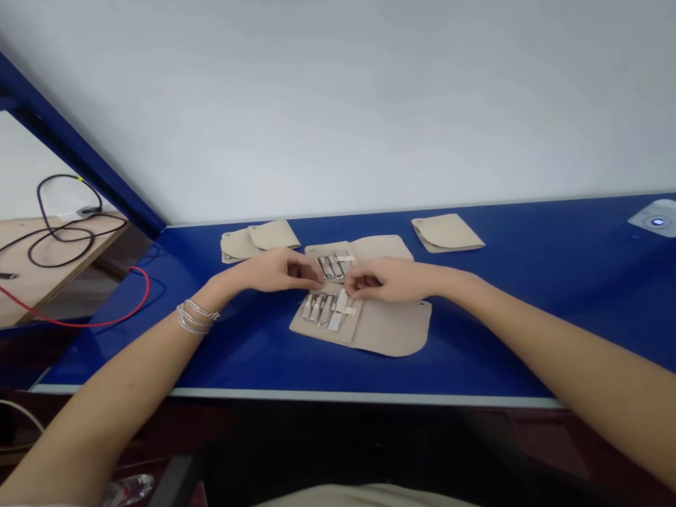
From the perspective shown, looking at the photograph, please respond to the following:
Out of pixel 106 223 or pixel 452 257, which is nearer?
pixel 452 257

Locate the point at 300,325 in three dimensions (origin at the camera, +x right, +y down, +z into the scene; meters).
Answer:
(-0.047, 0.120, 0.307)

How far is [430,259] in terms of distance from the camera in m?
0.405

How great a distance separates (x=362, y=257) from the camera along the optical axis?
396 millimetres

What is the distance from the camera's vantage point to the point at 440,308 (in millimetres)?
326

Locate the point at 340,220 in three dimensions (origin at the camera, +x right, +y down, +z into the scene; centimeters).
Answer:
(0.2, -8.2, 48.3)

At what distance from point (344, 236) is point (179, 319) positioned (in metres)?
0.292

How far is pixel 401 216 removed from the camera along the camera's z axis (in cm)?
47.1

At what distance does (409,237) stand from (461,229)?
0.079 meters

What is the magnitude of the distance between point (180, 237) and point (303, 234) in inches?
13.81

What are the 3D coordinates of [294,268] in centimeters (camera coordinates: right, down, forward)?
(-6.6, 3.0, 37.2)

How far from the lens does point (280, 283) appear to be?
30.2 cm

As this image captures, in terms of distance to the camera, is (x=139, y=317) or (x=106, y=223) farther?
(x=106, y=223)

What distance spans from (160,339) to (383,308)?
257mm

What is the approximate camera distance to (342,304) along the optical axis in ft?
1.086

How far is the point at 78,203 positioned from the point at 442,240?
69.9 cm

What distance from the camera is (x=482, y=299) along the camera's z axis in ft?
0.869

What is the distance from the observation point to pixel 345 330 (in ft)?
0.986

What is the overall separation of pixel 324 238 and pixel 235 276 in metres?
0.193

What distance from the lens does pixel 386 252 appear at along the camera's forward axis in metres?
0.407
